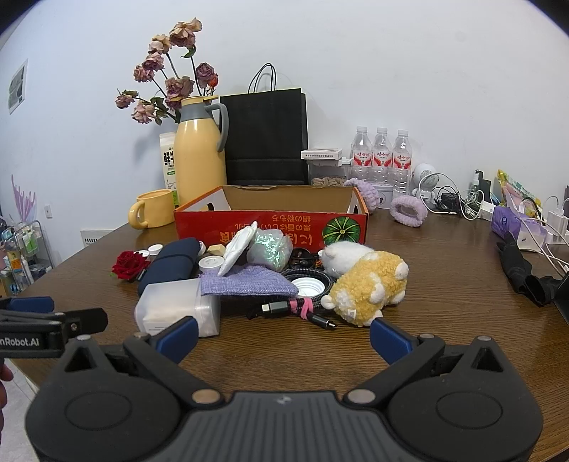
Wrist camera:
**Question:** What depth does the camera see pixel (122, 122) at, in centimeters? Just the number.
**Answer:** 83.8

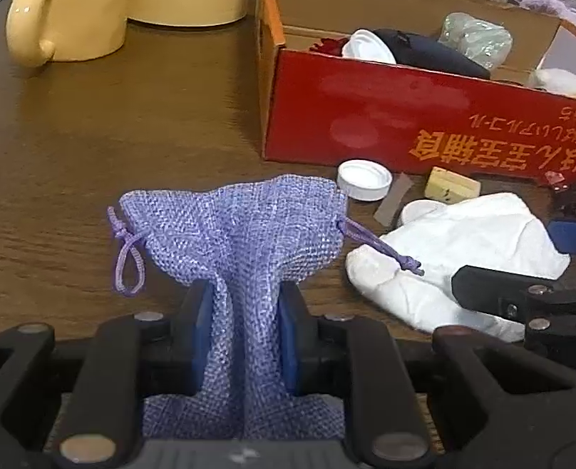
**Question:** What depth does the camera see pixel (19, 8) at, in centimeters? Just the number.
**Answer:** 29.2

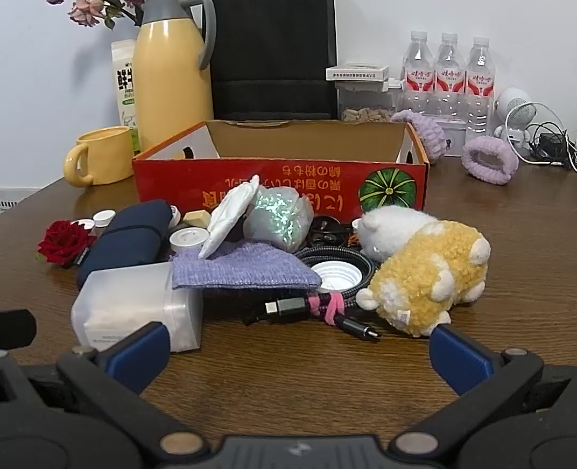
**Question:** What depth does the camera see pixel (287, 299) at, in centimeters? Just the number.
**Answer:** 26.5

